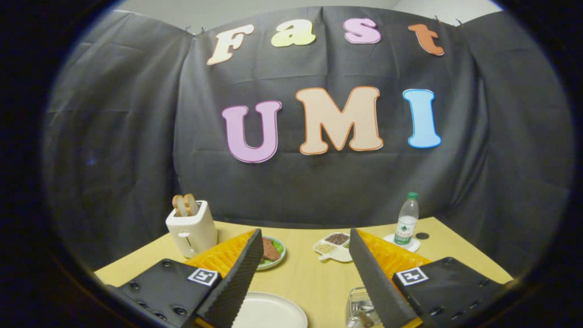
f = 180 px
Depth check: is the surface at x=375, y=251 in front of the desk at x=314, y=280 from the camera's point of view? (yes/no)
yes
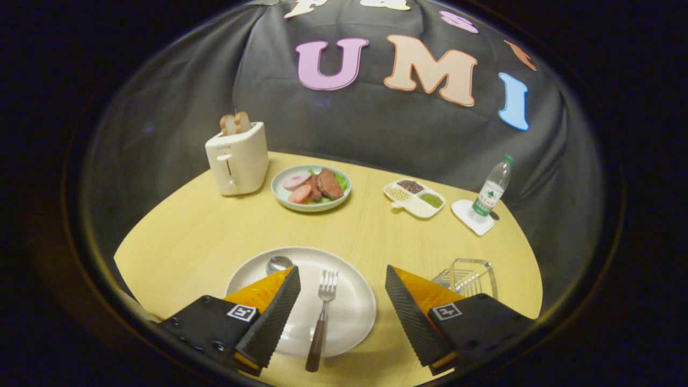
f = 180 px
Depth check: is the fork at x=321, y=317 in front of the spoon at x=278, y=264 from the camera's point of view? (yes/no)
yes
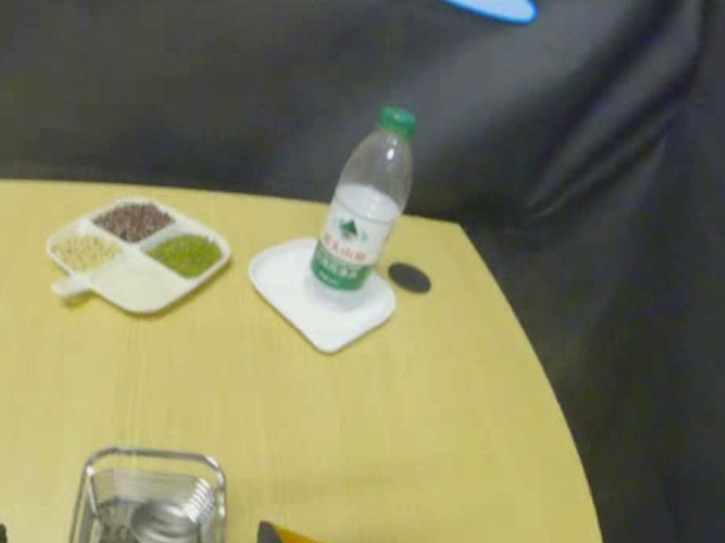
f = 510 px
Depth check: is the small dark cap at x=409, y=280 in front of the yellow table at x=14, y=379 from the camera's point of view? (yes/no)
no
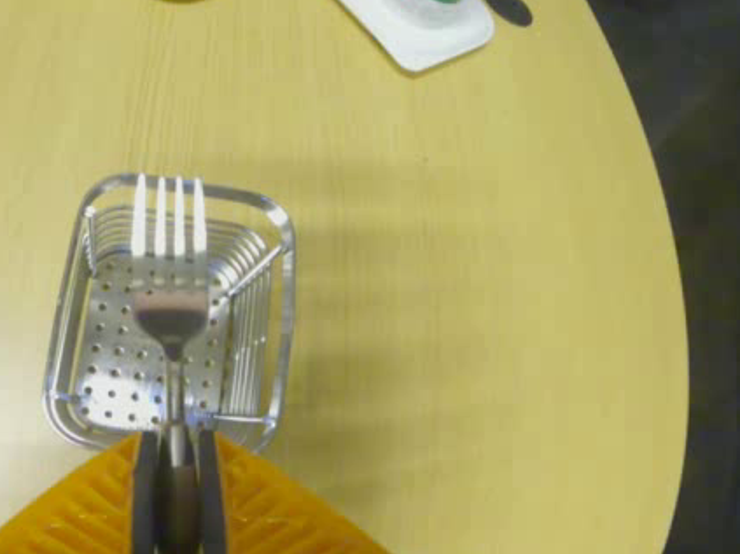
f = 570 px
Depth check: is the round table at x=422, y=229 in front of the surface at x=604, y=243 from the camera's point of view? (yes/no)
yes
